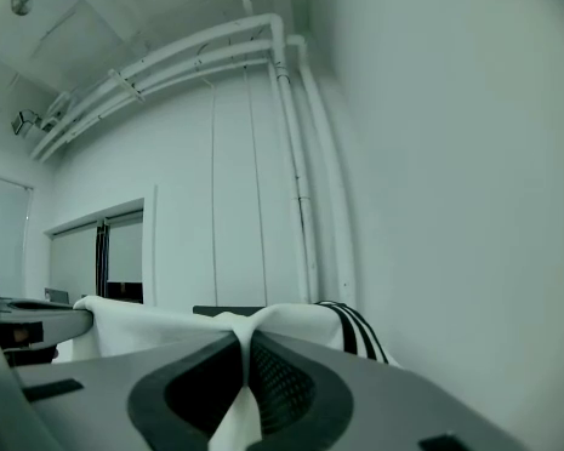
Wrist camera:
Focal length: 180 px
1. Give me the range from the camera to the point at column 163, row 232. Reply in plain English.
As far as I can tell, the point at column 163, row 232 is 1090 mm from the camera.
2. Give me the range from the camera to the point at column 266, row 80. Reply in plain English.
As far as I can tell, the point at column 266, row 80 is 1284 mm from the camera.
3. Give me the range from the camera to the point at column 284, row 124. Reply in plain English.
As far as I can tell, the point at column 284, row 124 is 1114 mm from the camera.
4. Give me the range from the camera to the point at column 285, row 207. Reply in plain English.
As far as I can tell, the point at column 285, row 207 is 1069 mm from the camera.
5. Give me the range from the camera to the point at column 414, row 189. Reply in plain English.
As far as I can tell, the point at column 414, row 189 is 709 mm from the camera.
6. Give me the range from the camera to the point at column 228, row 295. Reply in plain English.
As far as I can tell, the point at column 228, row 295 is 989 mm from the camera.
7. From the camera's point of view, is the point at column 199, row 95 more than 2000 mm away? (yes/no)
no
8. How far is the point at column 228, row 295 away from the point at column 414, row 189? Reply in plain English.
The vector from the point at column 228, row 295 to the point at column 414, row 189 has a length of 1072 mm.
